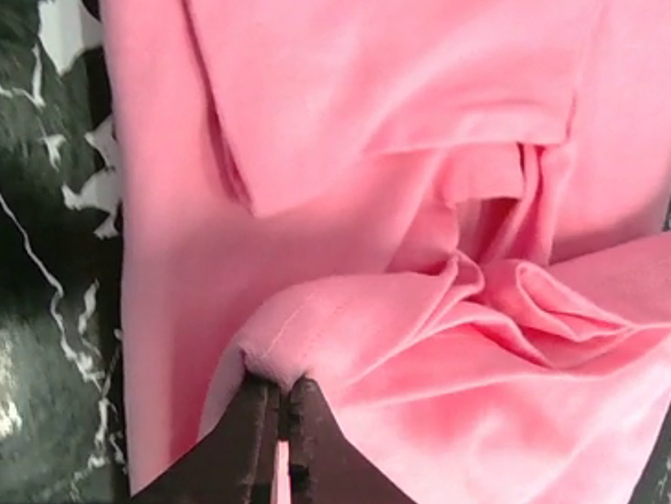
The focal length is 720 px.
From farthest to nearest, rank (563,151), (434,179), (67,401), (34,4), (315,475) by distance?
(563,151) > (434,179) > (67,401) > (34,4) > (315,475)

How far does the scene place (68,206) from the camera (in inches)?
5.84

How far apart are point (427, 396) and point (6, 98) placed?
0.403ft

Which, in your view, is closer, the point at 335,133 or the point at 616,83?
the point at 335,133

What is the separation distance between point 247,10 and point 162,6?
18mm

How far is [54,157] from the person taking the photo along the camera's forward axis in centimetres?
14.3

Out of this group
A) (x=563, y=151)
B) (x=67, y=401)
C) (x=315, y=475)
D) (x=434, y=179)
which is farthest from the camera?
(x=563, y=151)

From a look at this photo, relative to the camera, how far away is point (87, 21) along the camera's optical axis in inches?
5.49

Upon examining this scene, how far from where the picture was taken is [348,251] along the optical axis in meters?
0.188

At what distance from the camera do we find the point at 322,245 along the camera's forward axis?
18.4cm

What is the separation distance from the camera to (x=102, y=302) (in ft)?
0.525

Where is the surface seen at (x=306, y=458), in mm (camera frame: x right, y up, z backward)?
(-4, -28, -94)

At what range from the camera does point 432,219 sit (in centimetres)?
20.4

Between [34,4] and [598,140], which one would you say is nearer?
[34,4]

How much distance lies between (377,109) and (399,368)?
0.066 metres

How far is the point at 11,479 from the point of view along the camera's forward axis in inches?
6.26

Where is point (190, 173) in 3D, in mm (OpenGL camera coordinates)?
(-32, 17, -157)

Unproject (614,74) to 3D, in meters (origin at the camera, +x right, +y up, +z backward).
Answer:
(0.089, 0.057, -0.238)

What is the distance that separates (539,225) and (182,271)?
0.393 ft

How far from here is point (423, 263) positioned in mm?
202

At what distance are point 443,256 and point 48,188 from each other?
109mm

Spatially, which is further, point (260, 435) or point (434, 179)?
point (434, 179)

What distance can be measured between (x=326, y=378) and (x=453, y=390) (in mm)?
51
